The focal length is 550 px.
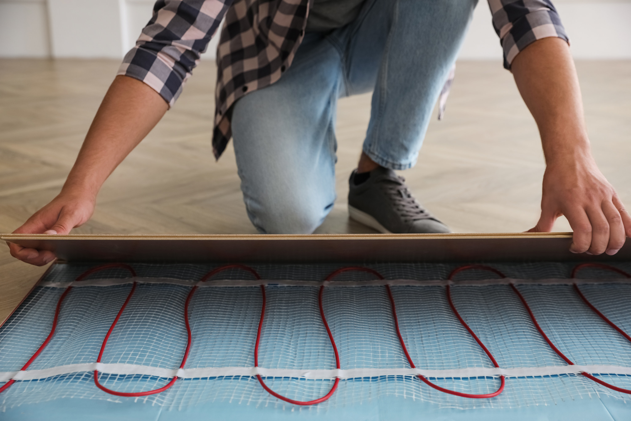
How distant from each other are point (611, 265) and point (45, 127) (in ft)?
6.18

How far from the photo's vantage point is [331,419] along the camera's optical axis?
0.53 metres

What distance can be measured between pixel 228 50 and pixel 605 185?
75cm

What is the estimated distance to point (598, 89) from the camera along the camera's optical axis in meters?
2.94

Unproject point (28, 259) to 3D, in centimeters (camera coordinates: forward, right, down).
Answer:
(67, -35, 6)

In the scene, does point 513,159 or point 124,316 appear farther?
point 513,159

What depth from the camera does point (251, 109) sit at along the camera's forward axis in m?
1.02

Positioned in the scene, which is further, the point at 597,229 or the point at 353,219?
the point at 353,219

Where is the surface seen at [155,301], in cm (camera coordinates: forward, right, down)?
(73, -21, 12)

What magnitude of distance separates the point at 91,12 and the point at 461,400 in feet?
15.0

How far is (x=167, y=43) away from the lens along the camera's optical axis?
0.80 metres

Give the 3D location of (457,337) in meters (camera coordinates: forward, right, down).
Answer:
(0.66, 0.17, 0.15)

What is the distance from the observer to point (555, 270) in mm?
827

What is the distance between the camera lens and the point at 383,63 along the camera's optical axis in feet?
3.38

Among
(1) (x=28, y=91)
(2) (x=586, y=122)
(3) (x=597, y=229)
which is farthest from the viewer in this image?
(1) (x=28, y=91)

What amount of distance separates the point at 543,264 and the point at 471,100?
1959 millimetres

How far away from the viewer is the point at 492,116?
2.28 meters

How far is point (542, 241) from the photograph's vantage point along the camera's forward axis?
66 centimetres

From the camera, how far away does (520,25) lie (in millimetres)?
749

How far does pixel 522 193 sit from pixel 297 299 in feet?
2.61

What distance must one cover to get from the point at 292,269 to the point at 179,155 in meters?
0.97

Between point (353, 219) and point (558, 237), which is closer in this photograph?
point (558, 237)

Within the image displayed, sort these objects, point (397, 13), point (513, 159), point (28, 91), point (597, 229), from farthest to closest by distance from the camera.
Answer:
point (28, 91) > point (513, 159) > point (397, 13) > point (597, 229)
